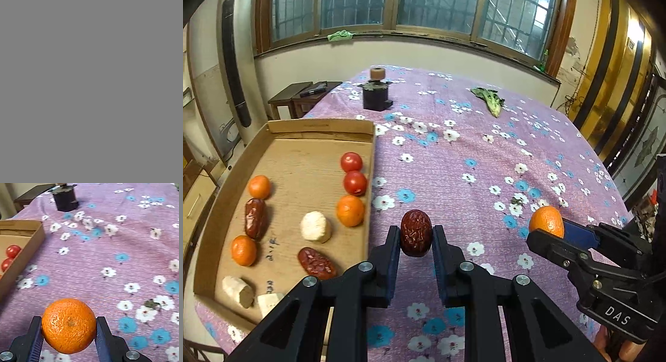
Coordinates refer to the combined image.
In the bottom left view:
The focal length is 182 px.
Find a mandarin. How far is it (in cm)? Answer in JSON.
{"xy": [68, 325], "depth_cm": 10.4}
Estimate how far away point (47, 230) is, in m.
0.381
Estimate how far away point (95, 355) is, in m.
0.178
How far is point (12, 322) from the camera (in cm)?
23.4
